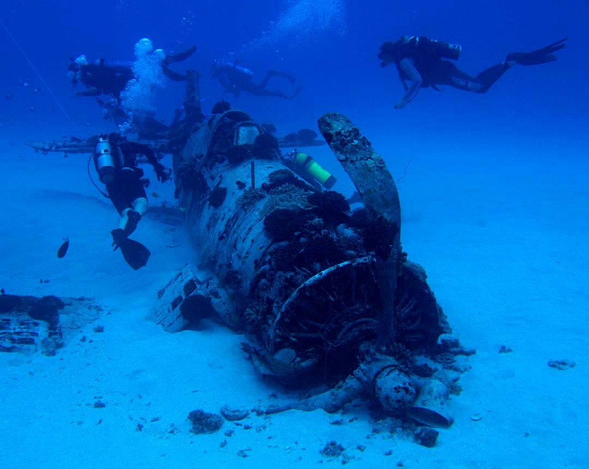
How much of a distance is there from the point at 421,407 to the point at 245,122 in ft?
23.3

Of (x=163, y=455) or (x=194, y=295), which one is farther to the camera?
(x=194, y=295)

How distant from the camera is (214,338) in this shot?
5.60 meters

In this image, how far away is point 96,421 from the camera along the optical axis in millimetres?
3842

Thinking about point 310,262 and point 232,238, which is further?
point 232,238

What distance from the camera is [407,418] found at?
3.68 m

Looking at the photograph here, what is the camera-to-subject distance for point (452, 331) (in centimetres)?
552

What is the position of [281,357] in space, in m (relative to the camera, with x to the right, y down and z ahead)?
(-0.16, 1.46, 4.06)

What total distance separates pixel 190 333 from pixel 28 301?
118 inches

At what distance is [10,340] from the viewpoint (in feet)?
16.8

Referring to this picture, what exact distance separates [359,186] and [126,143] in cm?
665

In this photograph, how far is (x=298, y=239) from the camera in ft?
15.3

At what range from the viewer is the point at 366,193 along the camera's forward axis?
4.28 metres

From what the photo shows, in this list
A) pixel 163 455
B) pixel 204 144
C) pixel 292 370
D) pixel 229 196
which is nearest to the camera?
pixel 163 455

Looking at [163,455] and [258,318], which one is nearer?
[163,455]

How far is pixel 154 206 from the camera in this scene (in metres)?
13.2

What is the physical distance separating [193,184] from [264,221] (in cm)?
440

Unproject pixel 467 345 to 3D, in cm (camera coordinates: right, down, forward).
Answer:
(259, 167, 514)

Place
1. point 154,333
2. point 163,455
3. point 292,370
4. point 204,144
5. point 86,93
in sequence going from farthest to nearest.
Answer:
point 86,93 > point 204,144 > point 154,333 > point 292,370 > point 163,455

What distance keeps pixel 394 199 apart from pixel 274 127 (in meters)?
10.4

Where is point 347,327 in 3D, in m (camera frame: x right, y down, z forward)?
(0.64, 1.12, 4.11)

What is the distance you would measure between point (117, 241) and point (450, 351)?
21.1 ft

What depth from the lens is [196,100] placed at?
13.0 m
